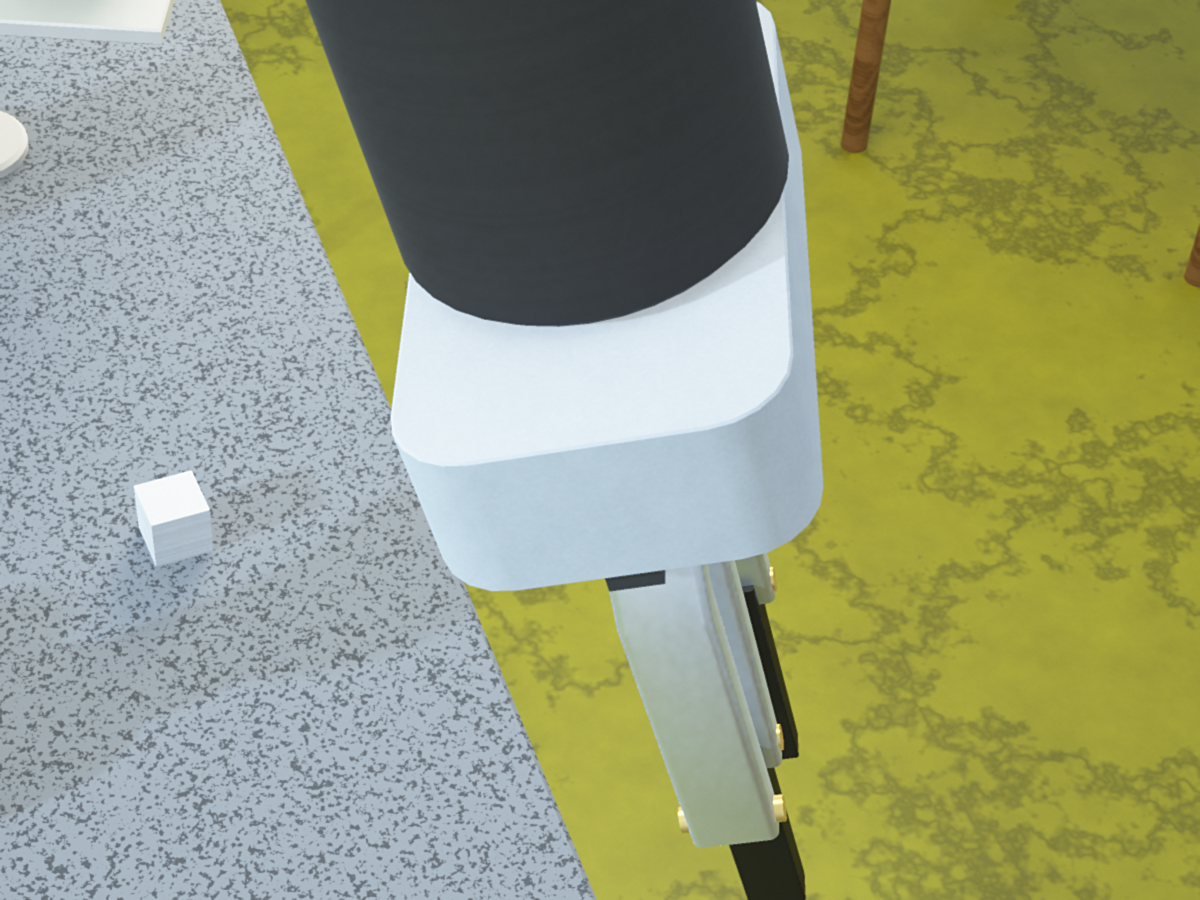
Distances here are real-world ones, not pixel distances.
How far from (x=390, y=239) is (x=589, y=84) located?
6.358 ft

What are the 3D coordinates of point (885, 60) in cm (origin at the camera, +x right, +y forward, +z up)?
(31.2, 247.5, 42.6)

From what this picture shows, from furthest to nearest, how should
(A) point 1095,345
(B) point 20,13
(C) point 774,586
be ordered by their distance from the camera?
(A) point 1095,345 > (B) point 20,13 > (C) point 774,586

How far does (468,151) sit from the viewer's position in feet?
0.958

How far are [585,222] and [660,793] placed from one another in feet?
4.814

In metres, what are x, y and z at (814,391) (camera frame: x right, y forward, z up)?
(0.031, 0.327, 0.008)

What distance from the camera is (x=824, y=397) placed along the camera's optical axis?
207.3cm

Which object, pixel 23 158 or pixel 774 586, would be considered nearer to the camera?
pixel 774 586

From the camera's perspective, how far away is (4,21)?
95.8 centimetres

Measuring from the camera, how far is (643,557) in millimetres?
312

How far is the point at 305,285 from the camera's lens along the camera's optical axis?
1001 millimetres

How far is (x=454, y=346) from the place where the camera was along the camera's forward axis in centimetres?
31.7

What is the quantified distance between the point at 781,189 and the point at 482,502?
6.2 cm

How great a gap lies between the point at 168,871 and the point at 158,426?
22.3 cm

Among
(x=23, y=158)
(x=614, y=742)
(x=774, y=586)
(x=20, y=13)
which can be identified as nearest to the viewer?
(x=774, y=586)

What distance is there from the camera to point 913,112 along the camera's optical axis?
7.896 feet

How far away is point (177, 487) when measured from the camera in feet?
2.868

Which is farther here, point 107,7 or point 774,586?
point 107,7

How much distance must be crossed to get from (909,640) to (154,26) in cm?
106.0

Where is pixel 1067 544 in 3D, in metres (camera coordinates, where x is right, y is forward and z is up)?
(0.403, 1.952, -0.081)

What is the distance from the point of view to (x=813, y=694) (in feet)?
5.955

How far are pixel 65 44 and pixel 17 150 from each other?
0.100 meters

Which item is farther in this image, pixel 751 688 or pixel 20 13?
pixel 20 13
